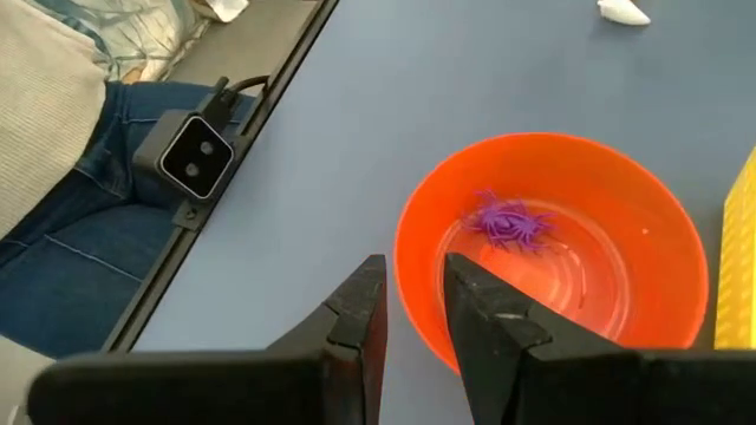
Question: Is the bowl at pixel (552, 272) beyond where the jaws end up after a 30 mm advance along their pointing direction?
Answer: Yes

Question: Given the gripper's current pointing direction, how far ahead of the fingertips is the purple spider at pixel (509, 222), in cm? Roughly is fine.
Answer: 9 cm

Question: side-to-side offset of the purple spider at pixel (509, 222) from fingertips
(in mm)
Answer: 60 mm right

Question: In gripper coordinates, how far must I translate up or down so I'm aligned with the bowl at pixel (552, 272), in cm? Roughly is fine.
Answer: 4 cm down

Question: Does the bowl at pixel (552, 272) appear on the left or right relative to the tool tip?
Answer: Right

